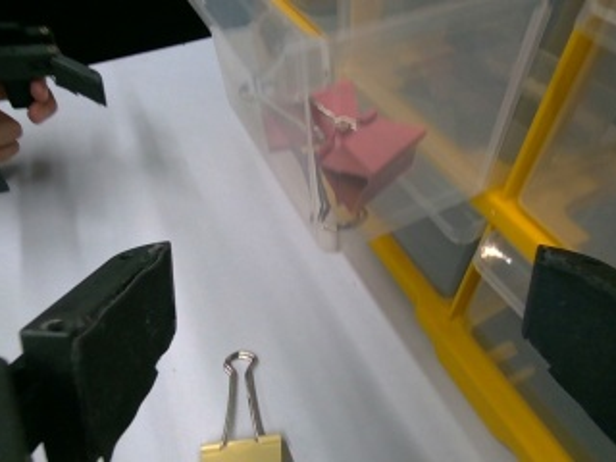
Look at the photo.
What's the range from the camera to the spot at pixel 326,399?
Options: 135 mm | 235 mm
235 mm
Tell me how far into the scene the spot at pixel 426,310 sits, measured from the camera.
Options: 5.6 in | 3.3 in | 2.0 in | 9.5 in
9.5 in
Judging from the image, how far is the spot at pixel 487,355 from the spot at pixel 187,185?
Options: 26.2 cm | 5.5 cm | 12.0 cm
26.2 cm
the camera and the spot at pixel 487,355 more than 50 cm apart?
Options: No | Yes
No
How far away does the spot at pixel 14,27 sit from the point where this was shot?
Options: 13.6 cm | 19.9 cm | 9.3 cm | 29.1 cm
29.1 cm
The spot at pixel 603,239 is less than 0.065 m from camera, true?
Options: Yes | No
No
